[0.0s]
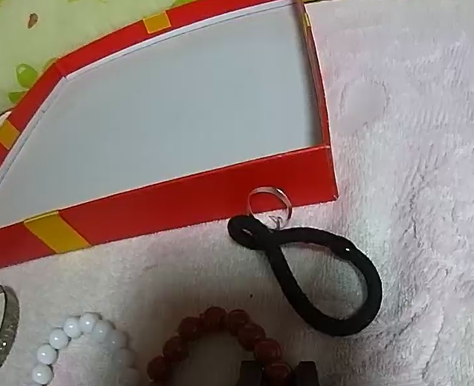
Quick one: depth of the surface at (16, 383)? 6.1 inches
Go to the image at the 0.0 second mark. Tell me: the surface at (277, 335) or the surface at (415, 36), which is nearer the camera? The surface at (277, 335)
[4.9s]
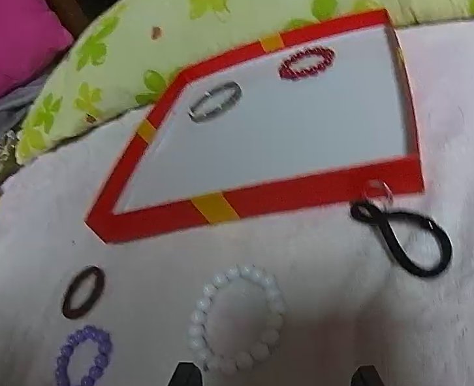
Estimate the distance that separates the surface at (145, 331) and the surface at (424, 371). 6.9 inches
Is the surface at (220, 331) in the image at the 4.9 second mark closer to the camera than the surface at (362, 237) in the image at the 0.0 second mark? No
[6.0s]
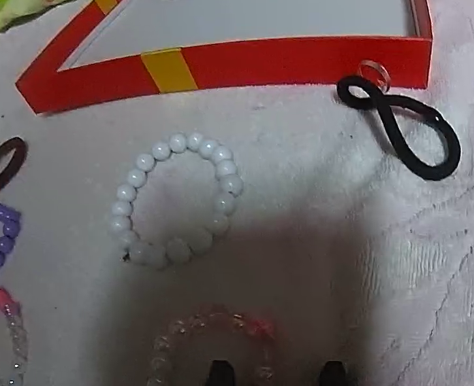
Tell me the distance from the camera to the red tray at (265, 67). 8.0 inches
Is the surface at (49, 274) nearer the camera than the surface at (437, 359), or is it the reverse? The surface at (437, 359)
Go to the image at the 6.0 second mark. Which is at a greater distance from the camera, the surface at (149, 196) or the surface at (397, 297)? The surface at (149, 196)
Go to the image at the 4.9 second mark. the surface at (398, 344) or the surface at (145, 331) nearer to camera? The surface at (398, 344)
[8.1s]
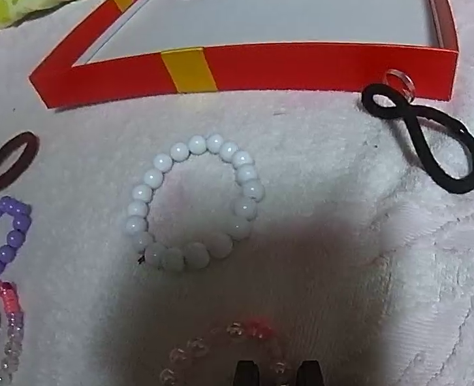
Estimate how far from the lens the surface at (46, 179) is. 8.7 inches
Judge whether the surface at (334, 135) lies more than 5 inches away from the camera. Yes
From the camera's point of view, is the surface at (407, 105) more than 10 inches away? No
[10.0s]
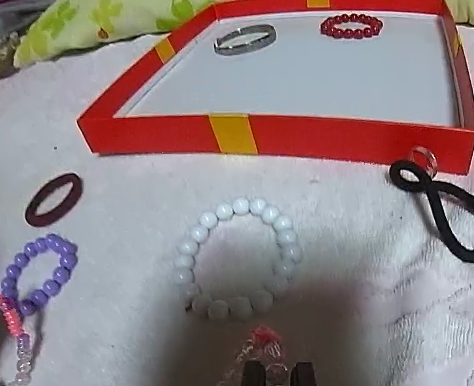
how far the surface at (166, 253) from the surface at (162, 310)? 1.4 inches
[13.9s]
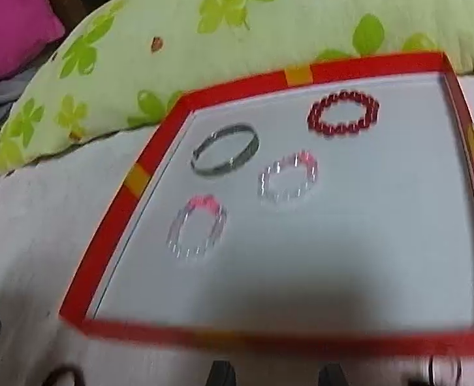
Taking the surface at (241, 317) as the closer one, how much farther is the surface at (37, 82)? 13.8 inches
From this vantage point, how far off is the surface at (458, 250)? 7.9 inches
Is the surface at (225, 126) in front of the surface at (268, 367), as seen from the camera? No
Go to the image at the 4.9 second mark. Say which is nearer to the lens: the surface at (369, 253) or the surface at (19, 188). The surface at (369, 253)
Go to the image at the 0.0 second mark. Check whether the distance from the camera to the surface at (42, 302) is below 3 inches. No
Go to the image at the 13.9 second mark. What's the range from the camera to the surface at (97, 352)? 9.9 inches
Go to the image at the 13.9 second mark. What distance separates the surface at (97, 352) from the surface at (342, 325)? 6.6 inches
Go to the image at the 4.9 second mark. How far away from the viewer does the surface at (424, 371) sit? 6.0 inches
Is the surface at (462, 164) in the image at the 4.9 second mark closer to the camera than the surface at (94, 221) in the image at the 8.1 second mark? No
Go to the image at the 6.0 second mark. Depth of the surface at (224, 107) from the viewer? 8.3 inches
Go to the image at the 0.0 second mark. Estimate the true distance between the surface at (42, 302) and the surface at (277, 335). 5.0 inches
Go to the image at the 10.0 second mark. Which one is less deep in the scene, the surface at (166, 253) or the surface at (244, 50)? The surface at (166, 253)
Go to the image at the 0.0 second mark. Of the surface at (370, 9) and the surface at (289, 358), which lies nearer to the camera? The surface at (289, 358)
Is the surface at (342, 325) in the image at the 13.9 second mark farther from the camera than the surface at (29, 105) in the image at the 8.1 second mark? No
